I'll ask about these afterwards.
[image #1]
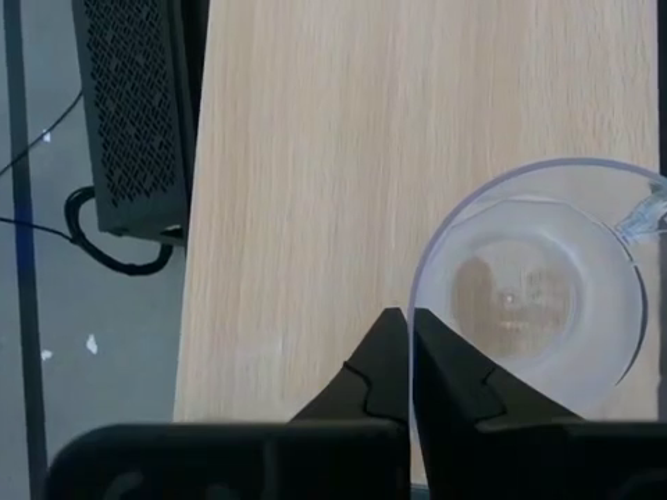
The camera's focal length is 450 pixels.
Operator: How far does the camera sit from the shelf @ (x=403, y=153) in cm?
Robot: 18.8 cm
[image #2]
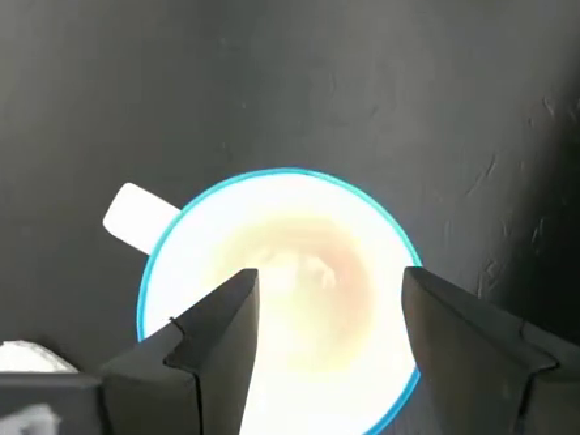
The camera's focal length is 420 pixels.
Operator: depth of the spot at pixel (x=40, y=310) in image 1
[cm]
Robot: 143.5 cm
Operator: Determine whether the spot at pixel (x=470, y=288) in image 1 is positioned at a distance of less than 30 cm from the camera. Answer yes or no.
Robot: yes
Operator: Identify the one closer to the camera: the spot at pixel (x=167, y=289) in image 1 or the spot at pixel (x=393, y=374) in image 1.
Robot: the spot at pixel (x=393, y=374) in image 1
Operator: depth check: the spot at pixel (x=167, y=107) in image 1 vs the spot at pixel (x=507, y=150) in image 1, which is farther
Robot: the spot at pixel (x=167, y=107) in image 1
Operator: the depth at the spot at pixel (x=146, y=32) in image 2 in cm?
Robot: 25.9 cm
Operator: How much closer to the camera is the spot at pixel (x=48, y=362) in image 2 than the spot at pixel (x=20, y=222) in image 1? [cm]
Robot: 128.2 cm
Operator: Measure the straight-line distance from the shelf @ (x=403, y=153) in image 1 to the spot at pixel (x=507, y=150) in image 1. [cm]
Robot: 4.2 cm
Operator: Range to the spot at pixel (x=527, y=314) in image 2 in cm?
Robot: 22.5 cm
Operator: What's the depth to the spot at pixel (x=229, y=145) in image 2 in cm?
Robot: 24.6 cm
